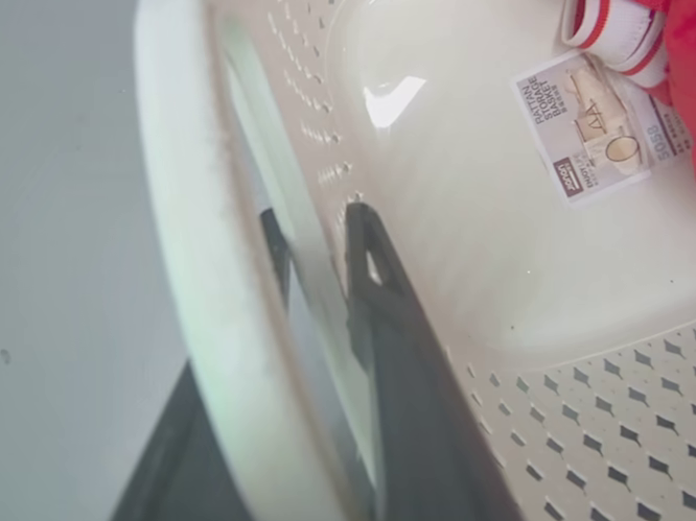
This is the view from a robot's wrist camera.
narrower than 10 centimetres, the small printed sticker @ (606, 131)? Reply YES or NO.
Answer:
YES.
